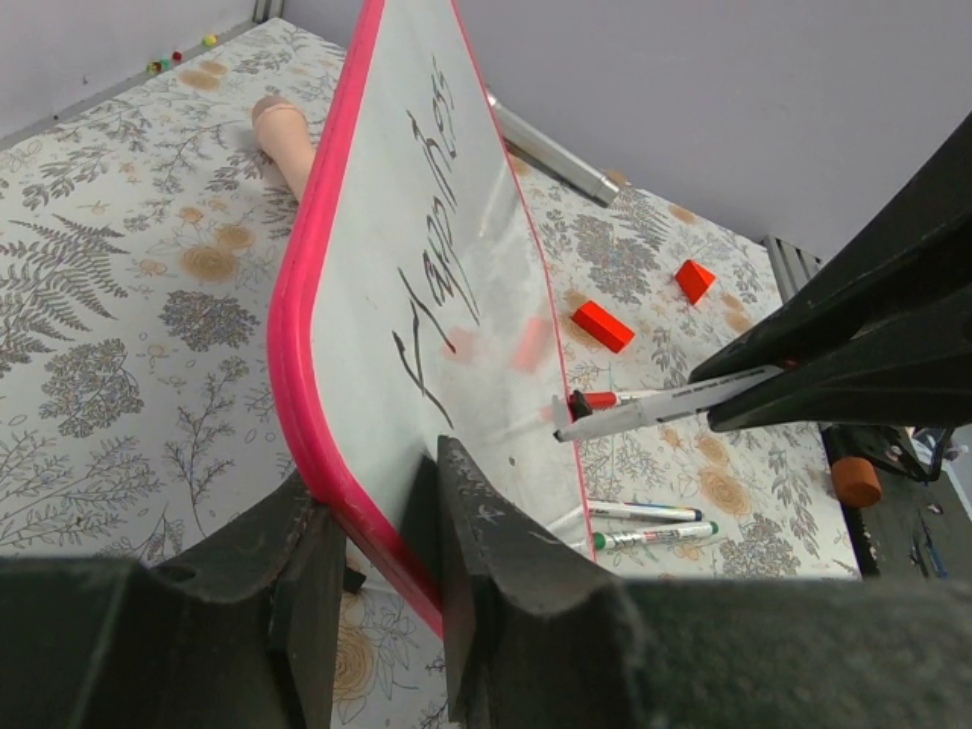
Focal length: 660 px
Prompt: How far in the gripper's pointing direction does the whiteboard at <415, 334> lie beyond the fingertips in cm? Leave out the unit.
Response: 3.1

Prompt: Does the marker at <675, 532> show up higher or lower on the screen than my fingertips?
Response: lower

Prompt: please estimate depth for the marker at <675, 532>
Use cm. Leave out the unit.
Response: 42.5

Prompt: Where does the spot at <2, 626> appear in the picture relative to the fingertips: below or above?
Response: below

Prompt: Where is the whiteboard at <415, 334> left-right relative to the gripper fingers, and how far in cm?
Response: 0.6 to the right

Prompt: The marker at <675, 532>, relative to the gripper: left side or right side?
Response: right

